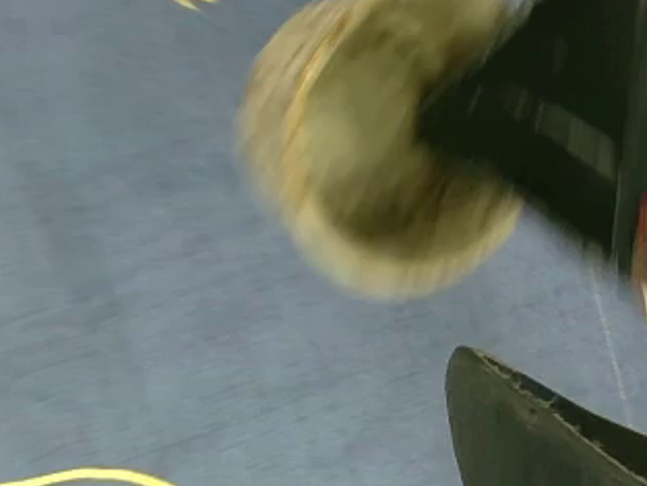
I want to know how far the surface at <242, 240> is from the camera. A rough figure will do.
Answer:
roughly 36 cm
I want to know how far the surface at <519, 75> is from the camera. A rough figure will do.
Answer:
roughly 19 cm
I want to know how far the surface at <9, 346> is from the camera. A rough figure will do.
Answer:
roughly 34 cm
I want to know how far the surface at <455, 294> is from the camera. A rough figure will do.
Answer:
roughly 37 cm
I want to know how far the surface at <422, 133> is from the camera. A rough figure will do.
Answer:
roughly 22 cm
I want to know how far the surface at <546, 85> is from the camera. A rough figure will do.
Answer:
roughly 18 cm
